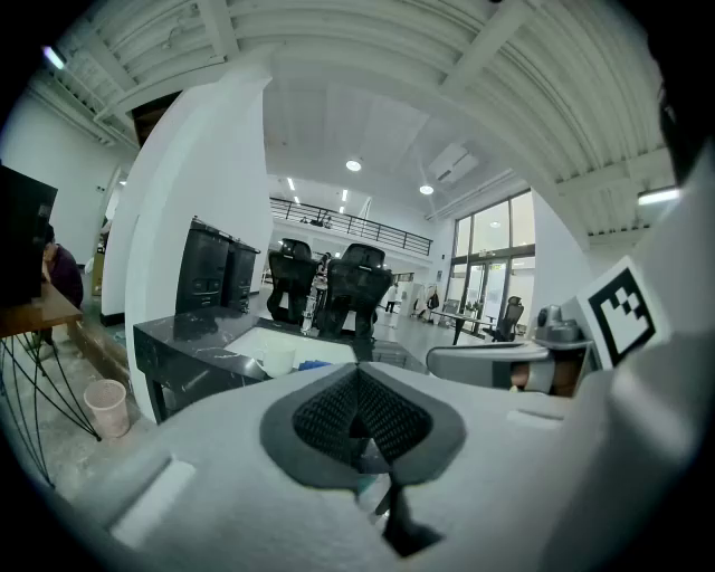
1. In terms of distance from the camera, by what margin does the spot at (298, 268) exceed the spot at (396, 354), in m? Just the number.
0.75
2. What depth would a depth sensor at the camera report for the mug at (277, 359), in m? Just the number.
0.35
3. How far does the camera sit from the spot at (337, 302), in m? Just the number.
1.33
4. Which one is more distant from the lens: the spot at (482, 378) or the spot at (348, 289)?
spot at (348, 289)
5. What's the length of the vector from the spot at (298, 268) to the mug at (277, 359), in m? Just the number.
1.25
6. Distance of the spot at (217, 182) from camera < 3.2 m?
yes
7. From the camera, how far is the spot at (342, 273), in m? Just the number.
1.23
